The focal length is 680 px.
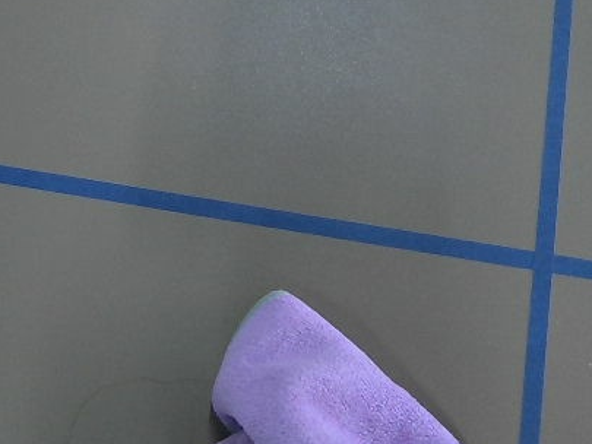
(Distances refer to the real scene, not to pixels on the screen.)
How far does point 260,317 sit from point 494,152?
0.515ft

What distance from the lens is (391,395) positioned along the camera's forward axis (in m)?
0.326

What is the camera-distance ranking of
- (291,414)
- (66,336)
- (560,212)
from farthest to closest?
1. (560,212)
2. (66,336)
3. (291,414)

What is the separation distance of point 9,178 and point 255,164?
0.134 metres

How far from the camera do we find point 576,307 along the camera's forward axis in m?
0.365

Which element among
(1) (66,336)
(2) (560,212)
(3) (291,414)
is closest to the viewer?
(3) (291,414)

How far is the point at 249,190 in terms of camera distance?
36.6 cm

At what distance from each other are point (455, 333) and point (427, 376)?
0.026 m

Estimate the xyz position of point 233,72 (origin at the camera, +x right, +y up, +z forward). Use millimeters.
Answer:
(-35, 85, 375)

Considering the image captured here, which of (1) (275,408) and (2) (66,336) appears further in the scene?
(2) (66,336)

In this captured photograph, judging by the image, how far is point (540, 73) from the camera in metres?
0.384

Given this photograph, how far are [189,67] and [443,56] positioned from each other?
0.144m

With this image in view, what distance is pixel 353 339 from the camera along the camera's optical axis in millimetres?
357

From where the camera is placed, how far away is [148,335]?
0.352m

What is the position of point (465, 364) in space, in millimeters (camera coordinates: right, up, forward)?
(87, -73, 358)

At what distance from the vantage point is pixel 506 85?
1.252ft

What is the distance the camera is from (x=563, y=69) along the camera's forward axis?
38.5 cm

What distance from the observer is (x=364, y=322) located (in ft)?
1.177

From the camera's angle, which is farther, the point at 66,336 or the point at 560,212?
the point at 560,212

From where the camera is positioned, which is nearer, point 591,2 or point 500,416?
point 500,416

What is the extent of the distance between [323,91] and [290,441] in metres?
0.190

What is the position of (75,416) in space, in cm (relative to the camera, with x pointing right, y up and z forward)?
(-11.2, -9.9, 34.5)

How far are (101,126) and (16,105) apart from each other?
50mm
